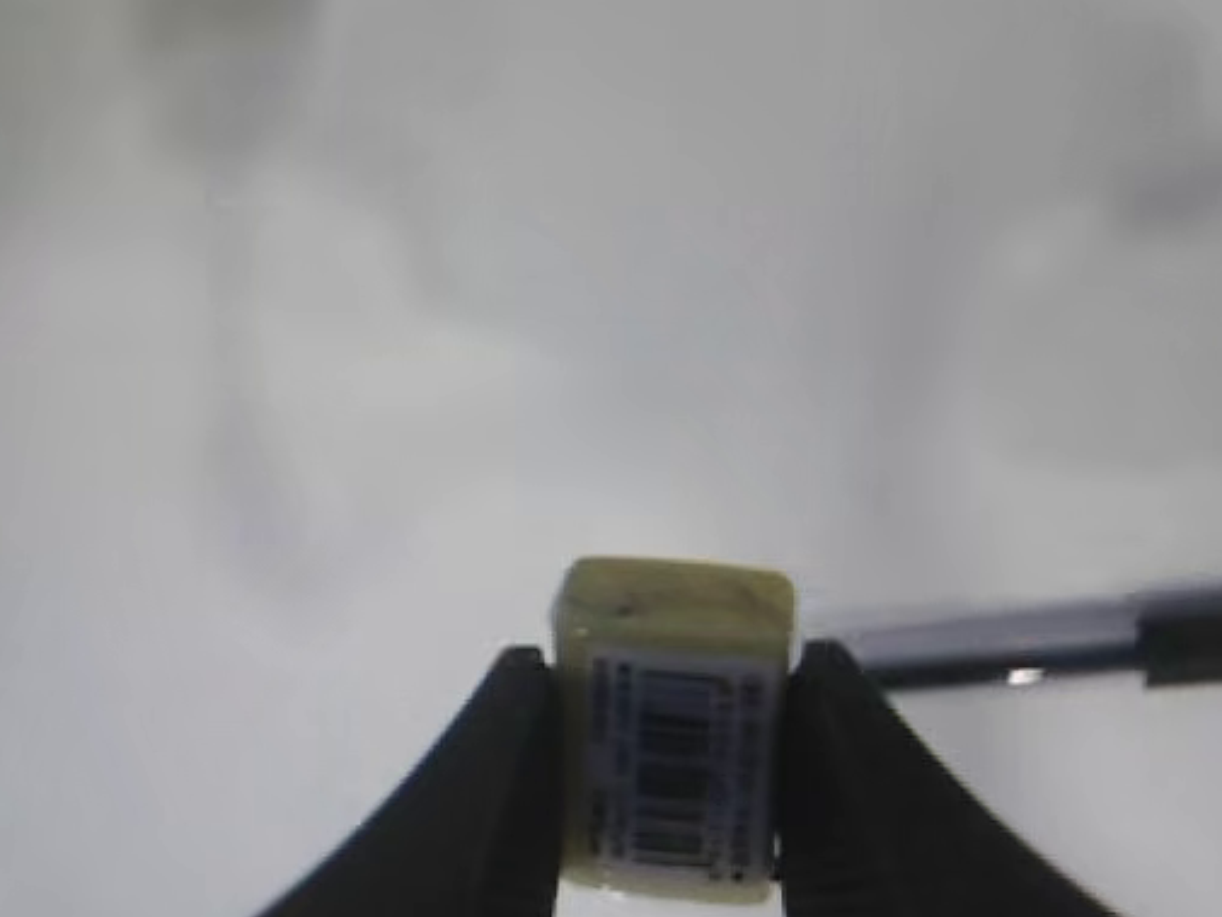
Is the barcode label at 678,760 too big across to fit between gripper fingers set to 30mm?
no
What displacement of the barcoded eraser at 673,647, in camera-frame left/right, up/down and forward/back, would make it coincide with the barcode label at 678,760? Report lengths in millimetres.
0mm right, then 11mm down, then 3mm forward
